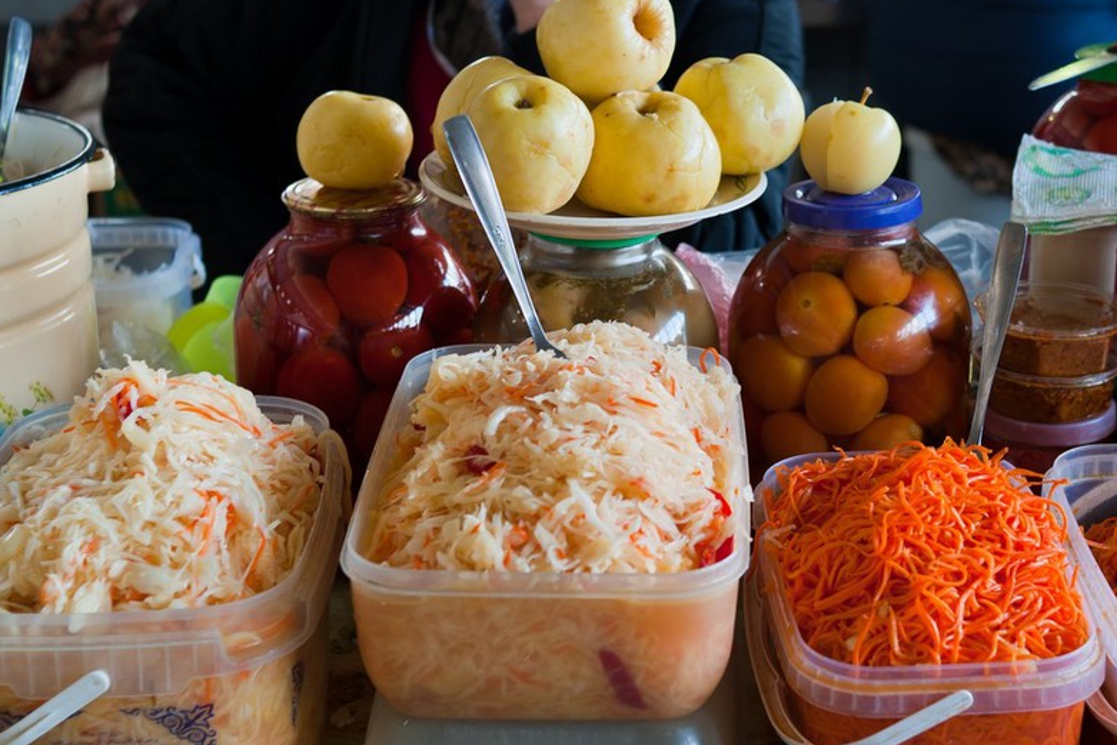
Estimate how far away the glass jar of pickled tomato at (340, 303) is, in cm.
147.8
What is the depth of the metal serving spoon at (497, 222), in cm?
131.1
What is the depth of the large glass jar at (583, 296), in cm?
147.0
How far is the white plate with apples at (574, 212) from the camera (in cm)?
141.2
